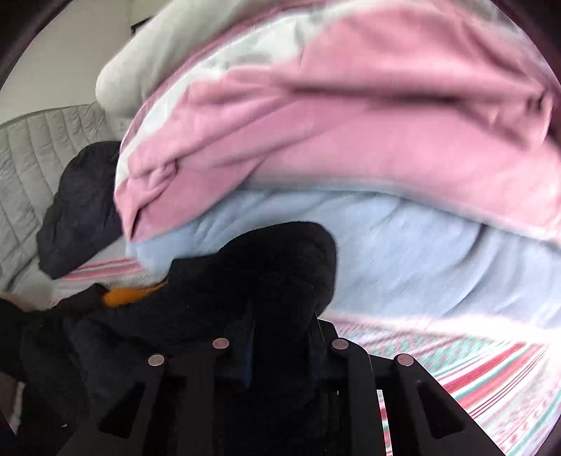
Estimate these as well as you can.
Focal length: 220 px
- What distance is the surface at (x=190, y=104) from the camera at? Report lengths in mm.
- The surface at (x=190, y=104) sits about 132 mm away.
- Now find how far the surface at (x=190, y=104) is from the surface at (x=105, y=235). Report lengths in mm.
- Looks like 458 mm.
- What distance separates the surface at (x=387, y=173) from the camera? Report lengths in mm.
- Depth: 117 mm.
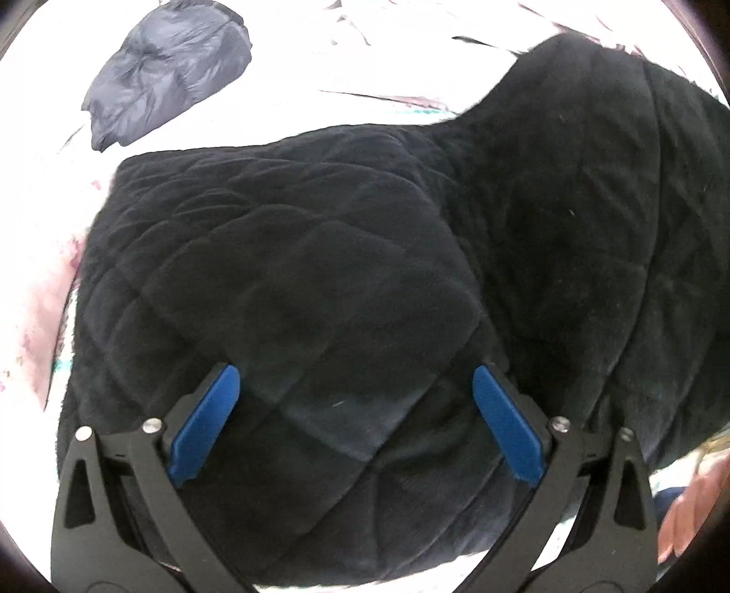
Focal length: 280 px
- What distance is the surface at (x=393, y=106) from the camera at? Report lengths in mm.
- The surface at (x=393, y=106) sits about 367 mm away.
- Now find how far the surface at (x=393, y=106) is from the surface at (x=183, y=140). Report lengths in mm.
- Looks like 330 mm.
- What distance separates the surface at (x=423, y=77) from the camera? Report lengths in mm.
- Depth: 324 mm.
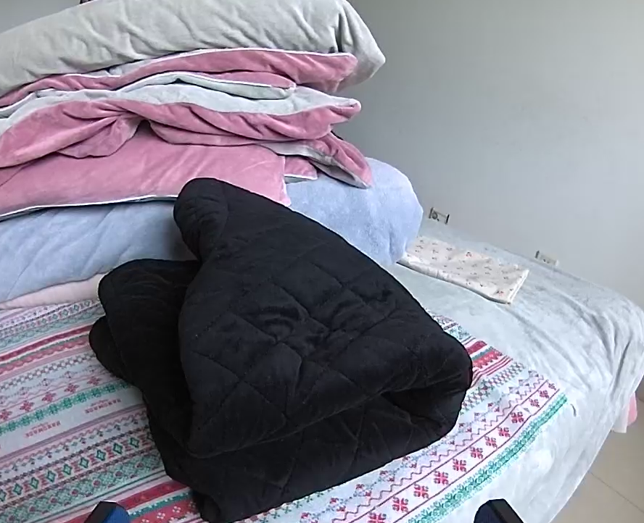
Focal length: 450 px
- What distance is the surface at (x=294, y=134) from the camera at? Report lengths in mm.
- The surface at (x=294, y=134) sits about 591 mm away.
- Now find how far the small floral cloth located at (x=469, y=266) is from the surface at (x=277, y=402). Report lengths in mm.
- Looks like 572 mm.
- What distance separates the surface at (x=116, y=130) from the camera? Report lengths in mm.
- Depth: 538 mm.
